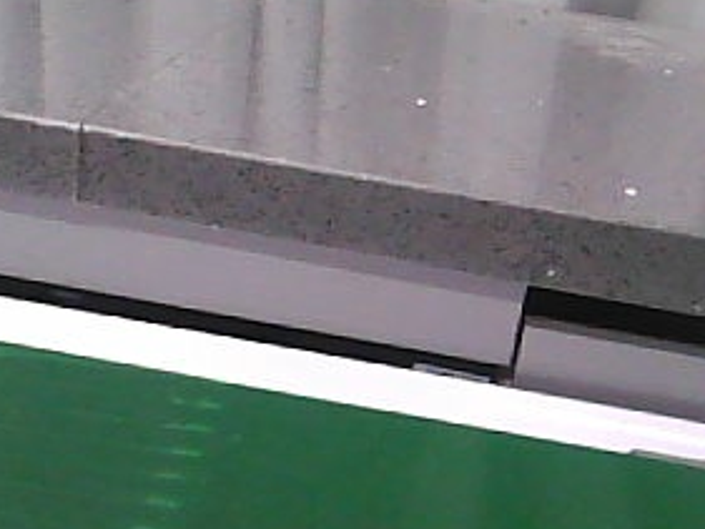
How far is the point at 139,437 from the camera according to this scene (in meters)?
0.380

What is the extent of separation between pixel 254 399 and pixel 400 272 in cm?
20.1

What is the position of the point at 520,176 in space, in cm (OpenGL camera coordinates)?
(8.3, 4.3, -61.3)

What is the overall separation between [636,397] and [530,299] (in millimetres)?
73

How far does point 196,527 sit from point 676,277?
1.016ft

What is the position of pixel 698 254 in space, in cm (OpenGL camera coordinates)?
(15.8, 0.4, -56.9)

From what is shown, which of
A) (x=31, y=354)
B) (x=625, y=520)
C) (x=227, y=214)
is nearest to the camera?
(x=625, y=520)

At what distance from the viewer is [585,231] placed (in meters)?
0.572

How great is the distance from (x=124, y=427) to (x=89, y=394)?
0.022m

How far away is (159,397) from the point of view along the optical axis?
1.327 ft

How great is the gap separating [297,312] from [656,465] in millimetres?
246

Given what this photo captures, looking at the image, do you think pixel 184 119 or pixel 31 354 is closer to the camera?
pixel 31 354

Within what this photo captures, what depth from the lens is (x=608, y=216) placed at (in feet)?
1.883

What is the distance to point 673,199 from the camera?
61.4 cm

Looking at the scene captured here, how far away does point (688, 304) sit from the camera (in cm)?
57.8

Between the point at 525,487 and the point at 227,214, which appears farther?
the point at 227,214

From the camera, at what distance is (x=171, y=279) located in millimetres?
615

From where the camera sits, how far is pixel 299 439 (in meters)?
0.392

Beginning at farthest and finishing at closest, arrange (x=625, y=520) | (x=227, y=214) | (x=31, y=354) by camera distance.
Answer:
(x=227, y=214) > (x=31, y=354) > (x=625, y=520)

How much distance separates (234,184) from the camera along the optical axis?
58.4cm

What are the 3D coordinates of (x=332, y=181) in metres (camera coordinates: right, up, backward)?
(-0.009, 0.039, -0.579)

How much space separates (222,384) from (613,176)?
0.969ft
